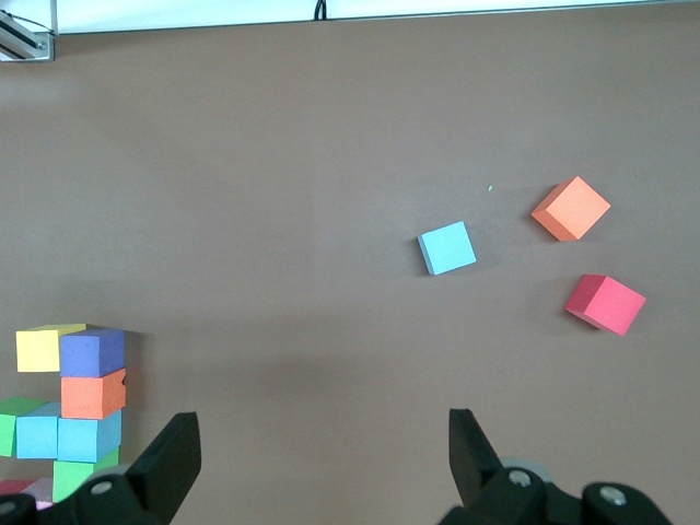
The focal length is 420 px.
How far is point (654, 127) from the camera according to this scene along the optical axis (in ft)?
1.997

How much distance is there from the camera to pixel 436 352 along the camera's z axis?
632mm

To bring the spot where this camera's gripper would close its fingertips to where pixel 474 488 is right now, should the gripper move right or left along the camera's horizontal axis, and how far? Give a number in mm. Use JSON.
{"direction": "right", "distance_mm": 45}

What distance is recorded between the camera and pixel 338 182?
0.636 metres

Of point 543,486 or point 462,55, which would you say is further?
point 462,55

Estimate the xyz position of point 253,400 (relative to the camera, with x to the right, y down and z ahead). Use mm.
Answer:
(-153, 210, 648)

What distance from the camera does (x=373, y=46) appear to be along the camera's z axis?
630mm

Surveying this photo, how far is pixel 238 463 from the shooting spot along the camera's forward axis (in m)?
0.651

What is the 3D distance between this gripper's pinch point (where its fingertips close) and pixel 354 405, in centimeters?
50.1

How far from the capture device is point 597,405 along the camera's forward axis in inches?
24.41

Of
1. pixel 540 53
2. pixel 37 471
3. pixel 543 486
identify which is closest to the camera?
pixel 543 486

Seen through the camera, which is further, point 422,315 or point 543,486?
point 422,315

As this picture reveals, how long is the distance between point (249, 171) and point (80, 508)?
58.9 cm

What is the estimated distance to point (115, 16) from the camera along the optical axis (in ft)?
2.101

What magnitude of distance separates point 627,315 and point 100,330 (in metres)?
0.771

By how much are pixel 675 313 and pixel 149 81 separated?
2.833 ft

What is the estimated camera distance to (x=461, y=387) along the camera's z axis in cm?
63.1

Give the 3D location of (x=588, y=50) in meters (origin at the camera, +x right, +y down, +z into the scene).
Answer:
(0.345, -0.312, 0.612)

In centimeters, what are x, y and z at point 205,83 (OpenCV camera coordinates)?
(-22.6, -27.7, 64.5)

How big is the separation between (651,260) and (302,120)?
1.820ft

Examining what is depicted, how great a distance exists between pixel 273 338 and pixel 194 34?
483 millimetres

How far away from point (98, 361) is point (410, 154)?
0.541 m

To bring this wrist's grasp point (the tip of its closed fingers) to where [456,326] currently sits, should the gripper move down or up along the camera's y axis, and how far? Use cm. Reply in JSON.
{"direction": "down", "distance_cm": 3.3}

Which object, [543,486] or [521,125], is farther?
[521,125]

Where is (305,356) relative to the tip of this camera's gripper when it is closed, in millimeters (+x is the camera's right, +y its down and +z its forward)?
(-60, 80, 479)

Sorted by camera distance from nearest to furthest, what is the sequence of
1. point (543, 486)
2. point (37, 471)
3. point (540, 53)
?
point (543, 486), point (540, 53), point (37, 471)

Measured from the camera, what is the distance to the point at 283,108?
0.639m
